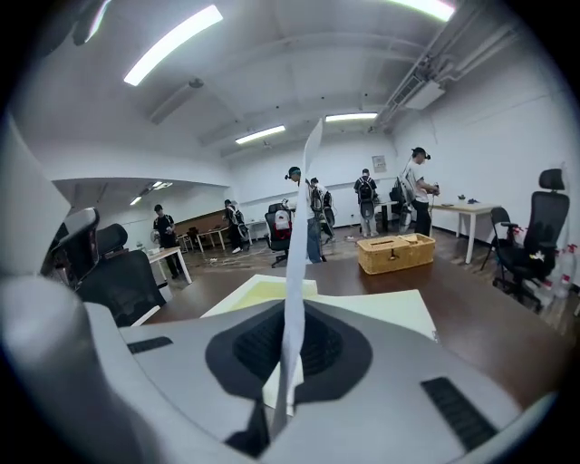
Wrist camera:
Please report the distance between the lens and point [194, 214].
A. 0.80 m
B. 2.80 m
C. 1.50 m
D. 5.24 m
D
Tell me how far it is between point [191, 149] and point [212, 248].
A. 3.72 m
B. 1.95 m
A
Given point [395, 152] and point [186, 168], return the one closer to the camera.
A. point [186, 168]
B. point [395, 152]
A
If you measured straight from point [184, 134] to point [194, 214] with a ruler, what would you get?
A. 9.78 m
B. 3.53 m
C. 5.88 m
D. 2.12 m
B
